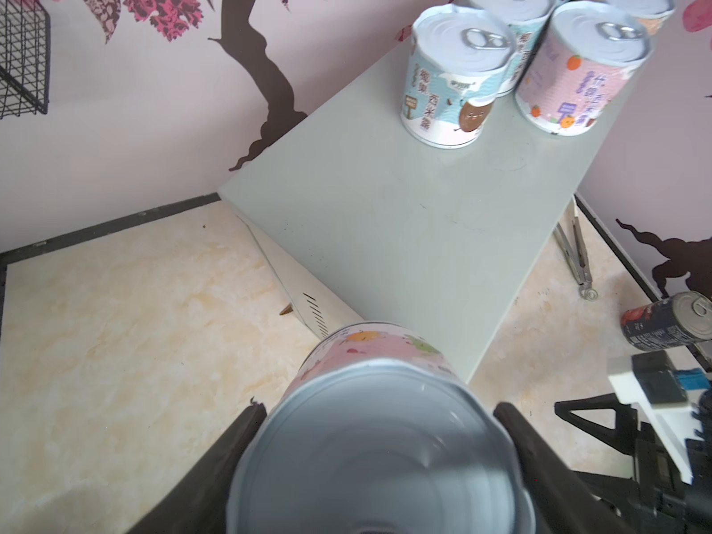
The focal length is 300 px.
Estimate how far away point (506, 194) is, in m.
0.233
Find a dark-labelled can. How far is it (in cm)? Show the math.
Location: (683, 319)
Edges: (667, 299), (677, 346)
Span in the image = √((677 − 667)² + (346 − 299)²) = 48 px
True span ≈ 7.4 cm
Depth = focal length × true span / span in the image = 300 × 7.4 / 48 = 46.2 cm
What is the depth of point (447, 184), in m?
0.233
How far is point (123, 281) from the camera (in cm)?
53.7
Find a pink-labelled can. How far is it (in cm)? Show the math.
Location: (594, 49)
Edges: (544, 39), (615, 96)
Span in the image = √((615 − 544)² + (96 − 39)²) = 91 px
True span ≈ 6.9 cm
Depth = focal length × true span / span in the image = 300 × 6.9 / 91 = 22.7 cm
